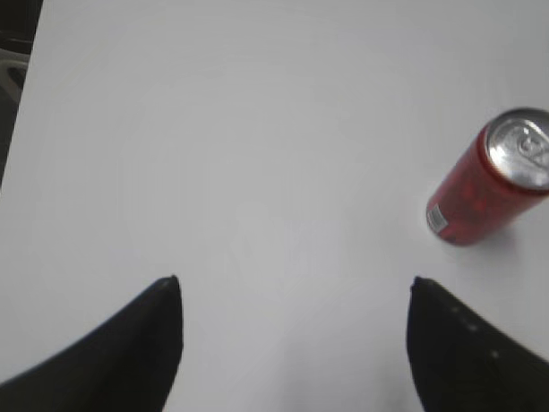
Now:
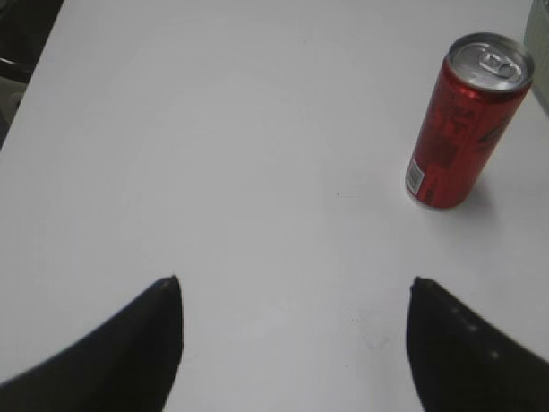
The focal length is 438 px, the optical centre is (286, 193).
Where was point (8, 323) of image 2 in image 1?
hidden
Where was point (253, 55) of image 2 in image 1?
[260, 48]
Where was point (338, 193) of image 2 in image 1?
[353, 227]
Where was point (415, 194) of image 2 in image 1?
[436, 231]
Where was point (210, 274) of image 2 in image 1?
[225, 322]
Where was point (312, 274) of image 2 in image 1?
[326, 321]
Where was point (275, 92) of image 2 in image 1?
[285, 98]
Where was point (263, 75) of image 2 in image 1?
[271, 76]
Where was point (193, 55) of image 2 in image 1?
[192, 50]
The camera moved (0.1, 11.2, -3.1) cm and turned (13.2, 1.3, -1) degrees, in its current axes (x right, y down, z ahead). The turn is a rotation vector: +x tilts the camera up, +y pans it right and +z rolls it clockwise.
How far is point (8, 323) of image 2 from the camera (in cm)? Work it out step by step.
In image 1: hidden, so can't triangulate
Estimated depth ~ 32.1 cm
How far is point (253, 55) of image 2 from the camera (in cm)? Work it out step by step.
In image 1: (260, 48)
Lens distortion: small
Corrected for the turn = (260, 48) rotated by (-13.2, -1.3, 1) degrees = (253, 153)
Disparity in y = 153 - 55 = 98 px
Pixels from centre = 153 - 193 = -40 px
Depth = (focal length * move down - pixels from centre * move ahead) / disparity = (438 * 11.2 - (-40) * (-3.1)) / 98 = (4905.6 - 124) / 98 = 4781.6 / 98 = 48.8 cm
